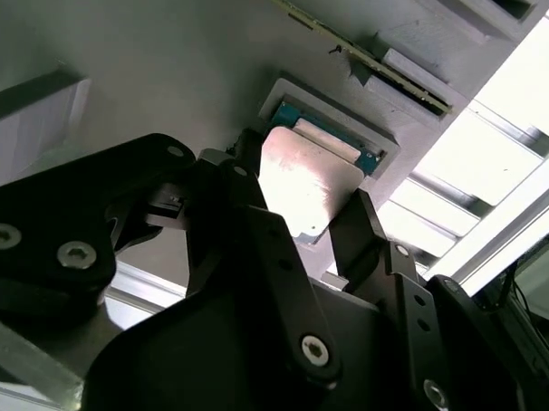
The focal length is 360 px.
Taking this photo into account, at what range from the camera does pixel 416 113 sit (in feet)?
0.416

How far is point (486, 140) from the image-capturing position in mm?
161

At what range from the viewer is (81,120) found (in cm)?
15.8

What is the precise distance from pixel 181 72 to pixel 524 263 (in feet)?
4.143

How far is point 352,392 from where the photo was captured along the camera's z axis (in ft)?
0.222

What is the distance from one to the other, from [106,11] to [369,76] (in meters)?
0.101

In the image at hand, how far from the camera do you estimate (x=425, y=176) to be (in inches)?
6.78

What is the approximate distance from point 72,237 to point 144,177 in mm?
28

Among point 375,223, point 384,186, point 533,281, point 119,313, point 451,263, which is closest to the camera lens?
point 375,223

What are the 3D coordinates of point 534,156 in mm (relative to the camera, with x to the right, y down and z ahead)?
(121, -23, 164)

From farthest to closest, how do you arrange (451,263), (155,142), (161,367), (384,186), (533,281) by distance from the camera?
(533,281)
(451,263)
(384,186)
(155,142)
(161,367)

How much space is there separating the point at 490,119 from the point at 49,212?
16.8 cm

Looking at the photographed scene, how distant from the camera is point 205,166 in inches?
4.56

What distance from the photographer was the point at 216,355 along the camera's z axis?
65 mm

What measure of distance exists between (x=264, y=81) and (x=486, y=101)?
95 millimetres

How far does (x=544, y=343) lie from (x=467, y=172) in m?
1.072

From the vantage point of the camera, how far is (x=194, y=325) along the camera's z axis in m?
0.068

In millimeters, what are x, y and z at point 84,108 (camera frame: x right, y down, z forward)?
(-82, -42, 154)

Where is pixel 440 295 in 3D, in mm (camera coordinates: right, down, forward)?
(51, 28, 110)

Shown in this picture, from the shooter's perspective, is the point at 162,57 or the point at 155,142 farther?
the point at 162,57

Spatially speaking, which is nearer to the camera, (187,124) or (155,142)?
(155,142)

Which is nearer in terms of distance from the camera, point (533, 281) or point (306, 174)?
point (306, 174)

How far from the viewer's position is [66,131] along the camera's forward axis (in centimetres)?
15.6
